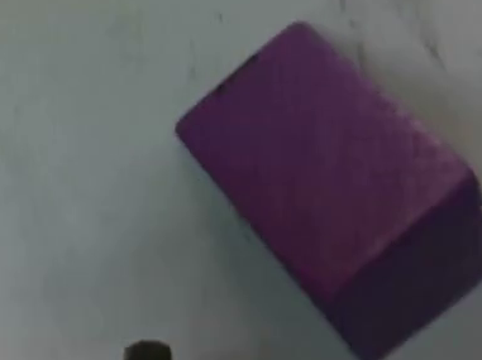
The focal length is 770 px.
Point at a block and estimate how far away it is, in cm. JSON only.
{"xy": [339, 191], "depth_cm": 12.1}
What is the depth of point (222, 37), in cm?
13.9
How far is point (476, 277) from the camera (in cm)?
14.9
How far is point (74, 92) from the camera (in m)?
0.14
